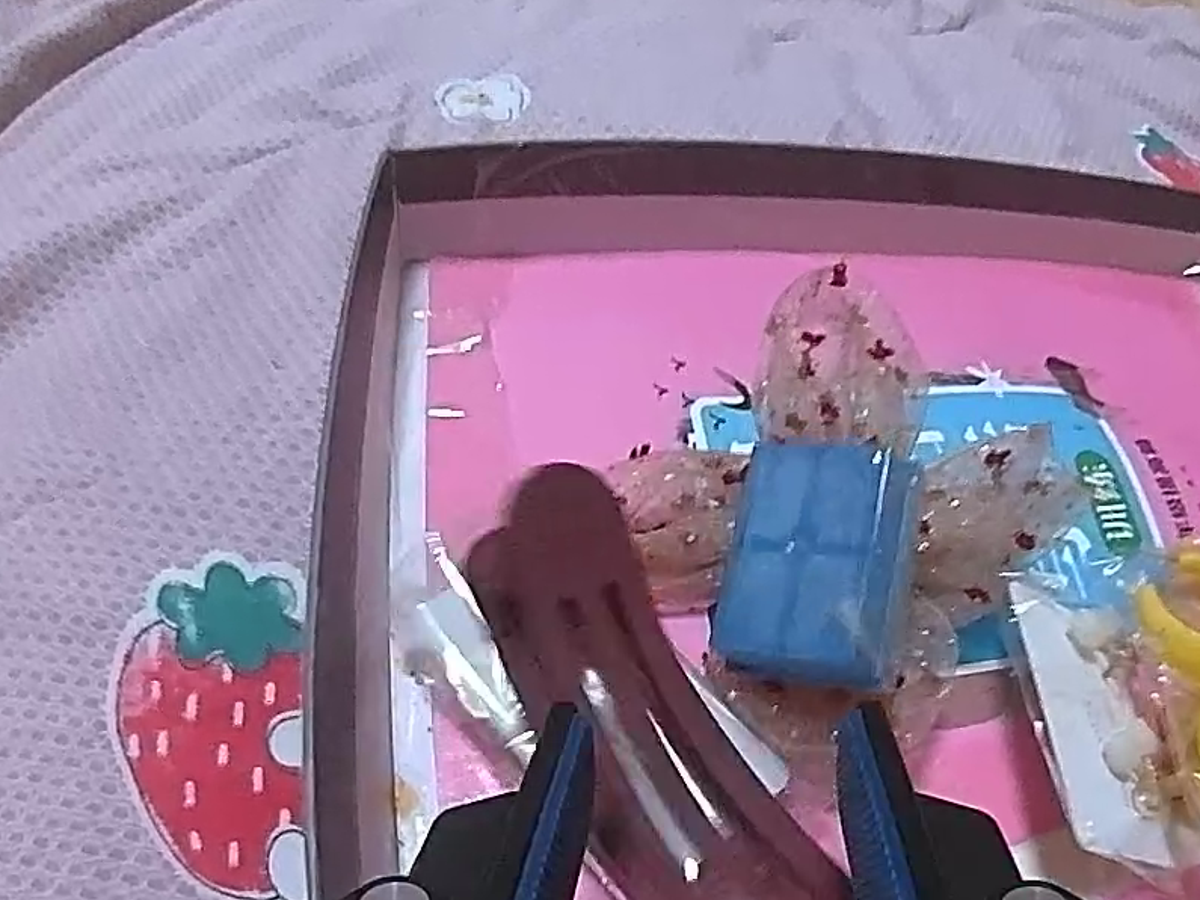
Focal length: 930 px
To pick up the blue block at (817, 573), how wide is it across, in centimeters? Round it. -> Roughly 3cm.
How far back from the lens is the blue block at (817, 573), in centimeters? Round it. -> Maybe 16cm.
